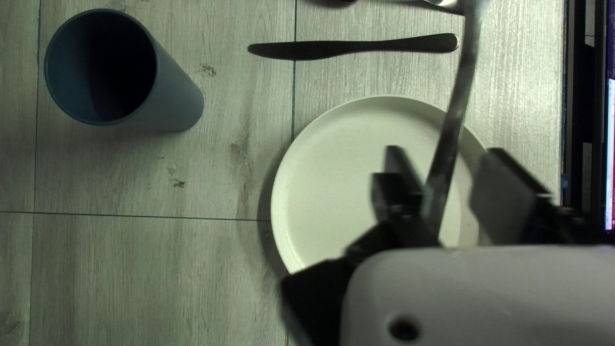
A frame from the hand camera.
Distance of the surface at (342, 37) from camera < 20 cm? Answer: Nope
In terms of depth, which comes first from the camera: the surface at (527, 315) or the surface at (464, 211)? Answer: The surface at (527, 315)
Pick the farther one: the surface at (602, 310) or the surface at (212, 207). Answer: The surface at (212, 207)
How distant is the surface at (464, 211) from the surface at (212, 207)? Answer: About 29.1 cm
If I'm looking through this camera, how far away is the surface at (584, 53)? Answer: About 38.9 cm
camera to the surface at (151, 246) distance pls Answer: About 40.8 cm
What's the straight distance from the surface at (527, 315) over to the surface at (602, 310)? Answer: About 1.5 cm
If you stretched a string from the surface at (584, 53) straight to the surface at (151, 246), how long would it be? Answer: About 54.6 cm
